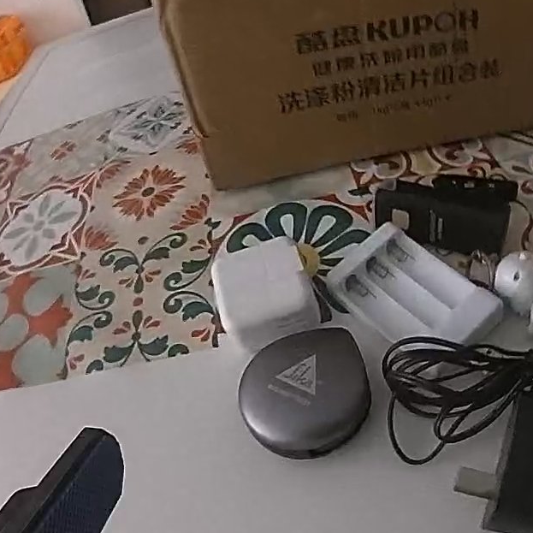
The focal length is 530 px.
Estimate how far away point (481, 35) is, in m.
0.267
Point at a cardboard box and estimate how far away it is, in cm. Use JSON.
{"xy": [366, 23], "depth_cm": 25.2}
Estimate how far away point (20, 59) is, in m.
1.267
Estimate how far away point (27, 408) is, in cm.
24.5
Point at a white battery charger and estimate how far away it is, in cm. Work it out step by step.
Pixel: (261, 286)
Edge pixels: (216, 308), (307, 276)
Apparent size = sqrt((307 - 216)^2 + (308 - 276)^2) = 96 px
Physical size: about 4.4 cm
Depth = focal length * physical size / apparent size = 530 * 4.4 / 96 = 24.3 cm
